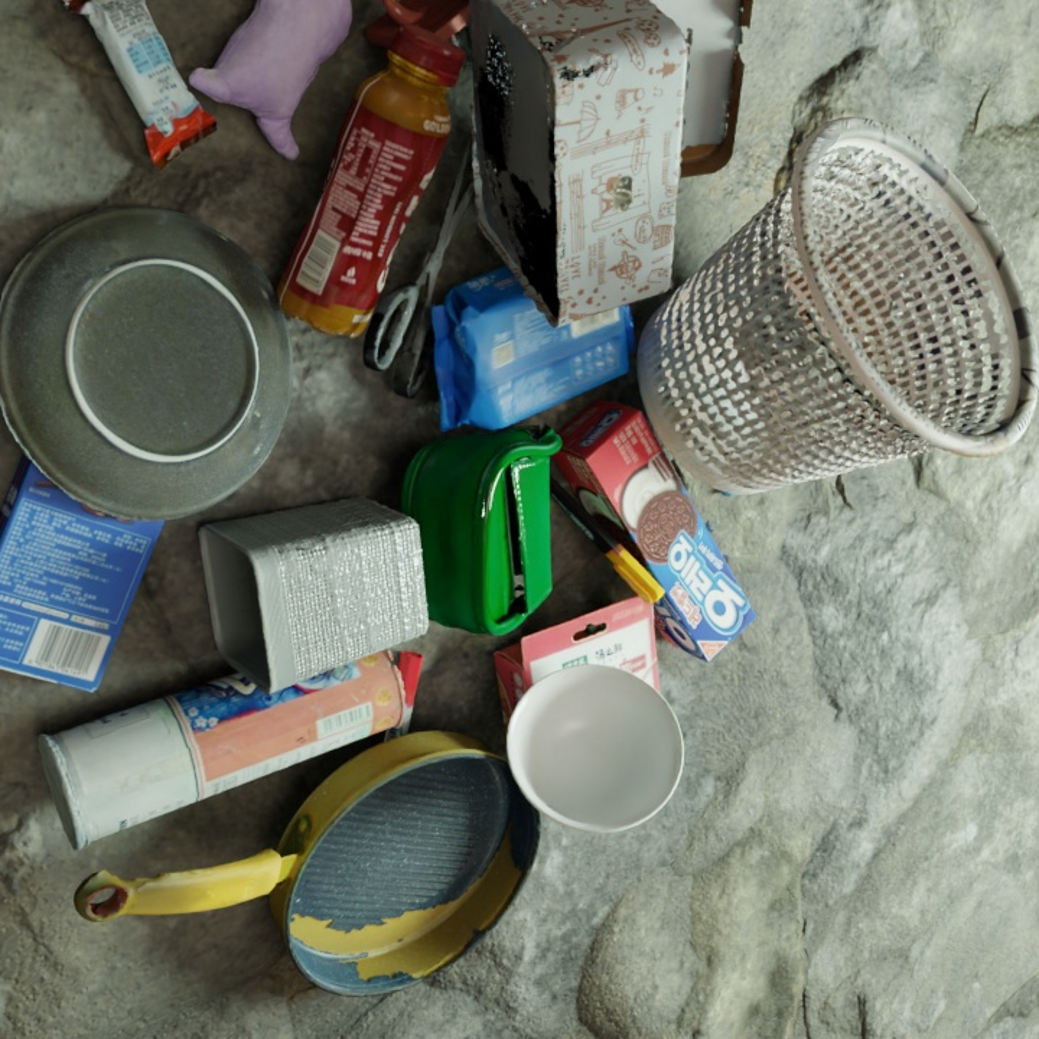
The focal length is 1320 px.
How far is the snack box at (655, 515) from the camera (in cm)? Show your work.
Edges: (579, 412), (731, 640)
Physical span across the line of sight ≈ 19.9 cm
Apparent span = √((731 − 579)² + (640 − 412)²) = 274 px
Distance from the camera = focal length × physical span ÷ apparent span = 1320 × 19.9 ÷ 274 = 95.9 cm
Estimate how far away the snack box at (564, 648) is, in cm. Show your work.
Edges: (496, 675), (656, 640)
Physical span across the line of sight ≈ 11.9 cm
Apparent span = √((656 − 496)² + (675 − 640)²) = 164 px
Distance from the camera = focal length × physical span ÷ apparent span = 1320 × 11.9 ÷ 164 = 95.8 cm
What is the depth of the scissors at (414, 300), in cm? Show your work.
Edges: (466, 147), (400, 396)
Physical span across the line of sight ≈ 15.9 cm
Apparent span = √((466 − 400)² + (396 − 147)²) = 258 px
Distance from the camera = focal length × physical span ÷ apparent span = 1320 × 15.9 ÷ 258 = 81.3 cm
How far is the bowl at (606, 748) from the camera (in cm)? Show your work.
Edges: (505, 748), (684, 748)
Physical span across the line of sight ≈ 12.2 cm
Apparent span = 684 − 505 = 179 px
Distance from the camera = focal length × physical span ÷ apparent span = 1320 × 12.2 ÷ 179 = 90.0 cm
